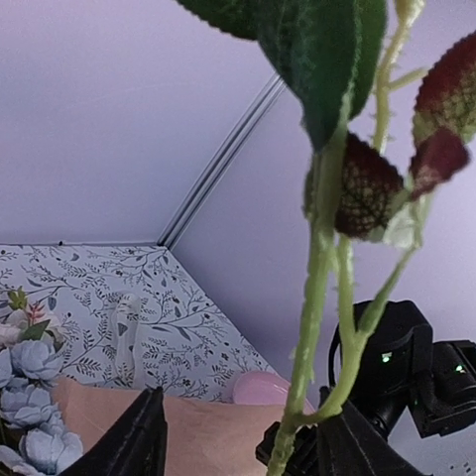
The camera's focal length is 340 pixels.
Which is horizontally closer to the image's left edge, the leaf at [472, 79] or the blue bloom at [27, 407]?
=> the blue bloom
Pulling a blind down over this picture from the top, which disappears first: the blue bloom or the leaf?
=> the leaf
A vertical line sweeps across the photo from left to right. Which does it reach last, the leaf or the blue bloom?
=> the leaf
In a y-up frame laid over the photo, is the y component of the offset vector from the blue bloom toward the leaf negative or positive?
=> positive
